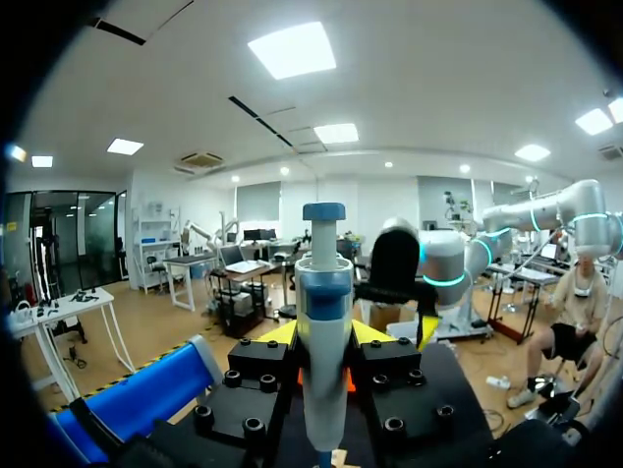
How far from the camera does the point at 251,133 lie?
2828 millimetres

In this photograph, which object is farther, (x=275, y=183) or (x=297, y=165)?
(x=275, y=183)

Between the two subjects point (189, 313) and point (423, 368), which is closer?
point (423, 368)

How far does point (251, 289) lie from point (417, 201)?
171.96 inches

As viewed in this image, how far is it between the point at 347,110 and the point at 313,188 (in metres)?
3.271

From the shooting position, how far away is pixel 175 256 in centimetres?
407.6

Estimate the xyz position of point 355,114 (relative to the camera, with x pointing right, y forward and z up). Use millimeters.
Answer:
(547, 2363, 1565)

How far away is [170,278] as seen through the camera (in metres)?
2.723

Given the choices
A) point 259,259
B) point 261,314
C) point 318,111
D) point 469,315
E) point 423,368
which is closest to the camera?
point 423,368

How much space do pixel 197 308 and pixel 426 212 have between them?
5365mm

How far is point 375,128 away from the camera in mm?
2724

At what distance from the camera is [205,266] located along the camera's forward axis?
4.687m

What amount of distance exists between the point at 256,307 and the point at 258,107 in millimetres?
2579

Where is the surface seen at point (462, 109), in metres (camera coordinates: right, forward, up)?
(1.784, 1.692, 1.548)

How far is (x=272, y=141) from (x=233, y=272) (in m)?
2.303

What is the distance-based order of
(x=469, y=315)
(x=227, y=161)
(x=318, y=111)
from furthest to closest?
(x=227, y=161) > (x=318, y=111) > (x=469, y=315)

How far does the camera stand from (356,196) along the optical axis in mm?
5160

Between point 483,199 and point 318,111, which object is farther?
point 483,199

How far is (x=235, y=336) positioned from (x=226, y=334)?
137 mm

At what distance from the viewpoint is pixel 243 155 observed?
3821mm

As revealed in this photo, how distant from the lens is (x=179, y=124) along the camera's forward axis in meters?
2.135

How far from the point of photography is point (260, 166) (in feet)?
14.035

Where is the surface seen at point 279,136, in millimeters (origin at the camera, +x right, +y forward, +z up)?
(-521, 3054, 1562)
